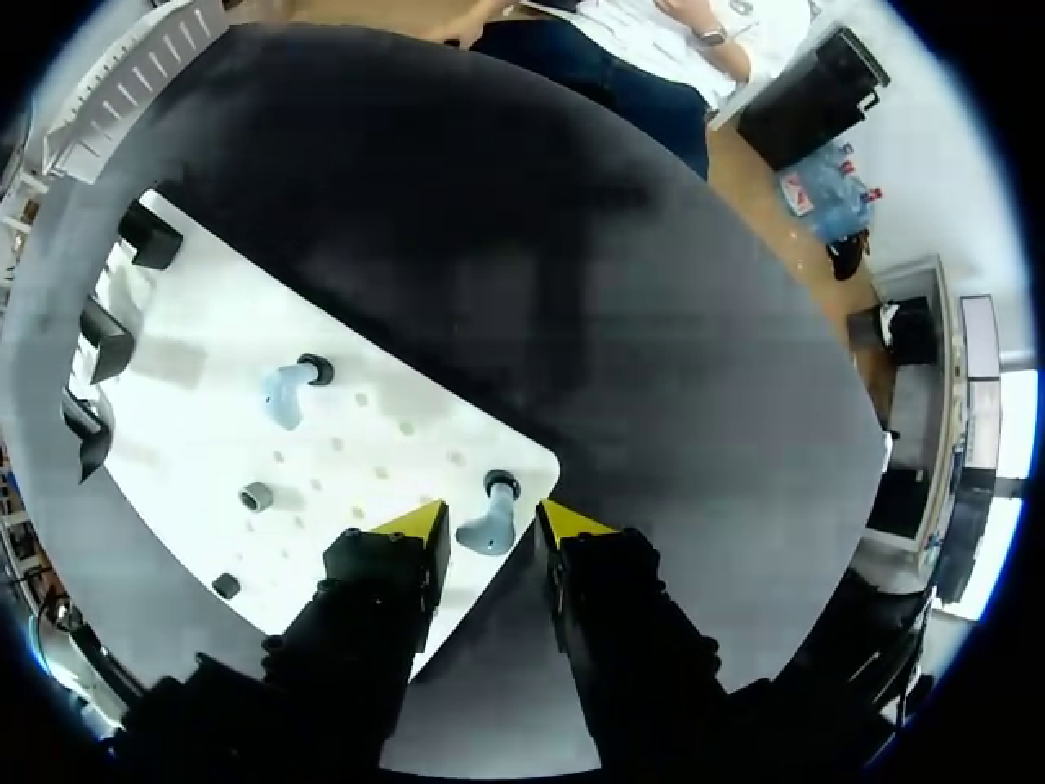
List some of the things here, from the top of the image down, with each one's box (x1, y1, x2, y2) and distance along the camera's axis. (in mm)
1. light blue plastic part: [263, 363, 318, 430]; 86 mm
2. black ring: [483, 469, 521, 500]; 123 mm
3. gray nut: [238, 482, 273, 513]; 103 mm
4. light blue plastic part: [456, 483, 516, 555]; 91 mm

